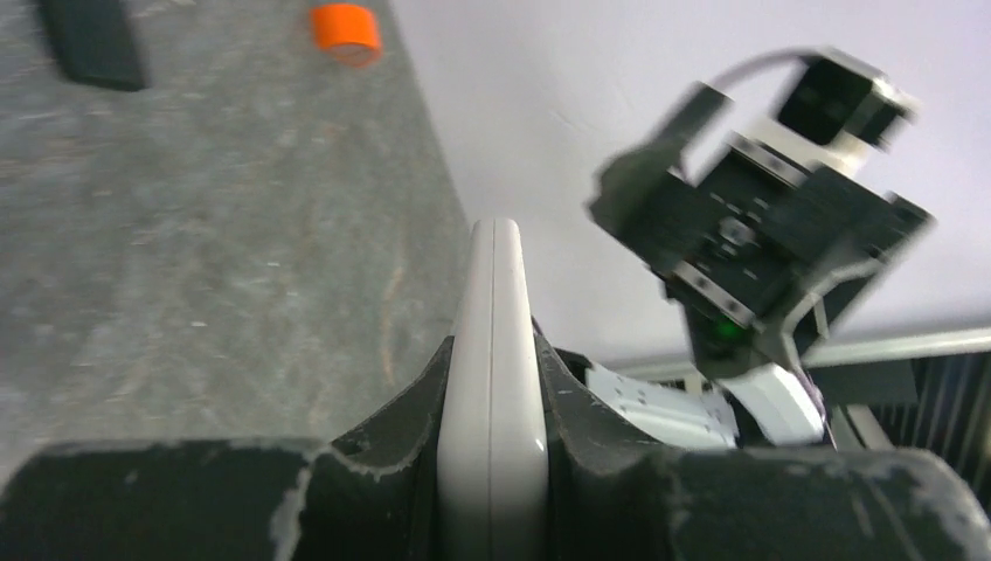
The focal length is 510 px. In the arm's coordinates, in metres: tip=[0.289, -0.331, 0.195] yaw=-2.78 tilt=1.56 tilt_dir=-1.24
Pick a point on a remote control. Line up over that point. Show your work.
Remote control: at (96, 42)
Going straight down, the gripper lands at: (70, 428)
Gap right in the image ≈ -0.079 m (measured in the arm's xy plane; from this camera angle, the point appears right of the landing spot)
Gap up in the image ≈ 0.147 m
Image right, in the arm's axes = (cos(yaw), sin(yaw)) = (cos(-2.78), sin(-2.78)) = (-0.935, -0.354)
Image up, in the arm's axes = (-sin(yaw), cos(yaw)) = (0.354, -0.935)
Move = gap right · image right + gap up · image up = -0.079 · (-0.935, -0.354) + 0.147 · (0.354, -0.935) = (0.126, -0.109) m
New position = tip + move = (0.289, -0.331) + (0.126, -0.109) = (0.415, -0.440) m
Distance to move = √(0.126² + (-0.109)²) = 0.167 m
Lined up to begin with (within 0.02 m)? 0.167 ≥ 0.02, so no
